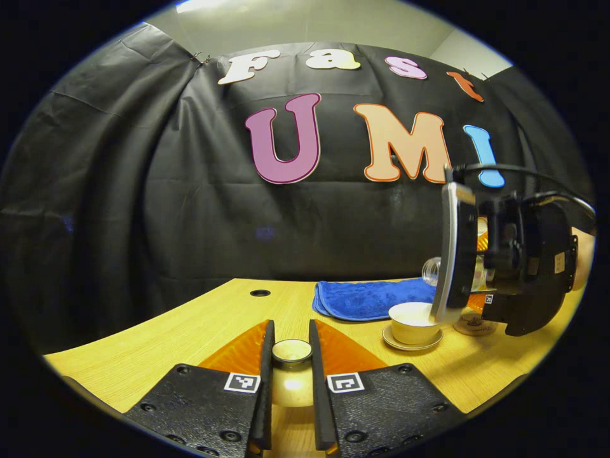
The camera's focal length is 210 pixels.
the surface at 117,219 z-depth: 380 mm
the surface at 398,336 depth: 208 mm
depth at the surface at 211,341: 225 mm
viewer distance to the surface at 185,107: 533 mm
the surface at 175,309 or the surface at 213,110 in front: the surface at 175,309
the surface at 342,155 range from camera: 572 mm
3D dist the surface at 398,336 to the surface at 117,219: 682 mm
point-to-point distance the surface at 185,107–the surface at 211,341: 830 mm
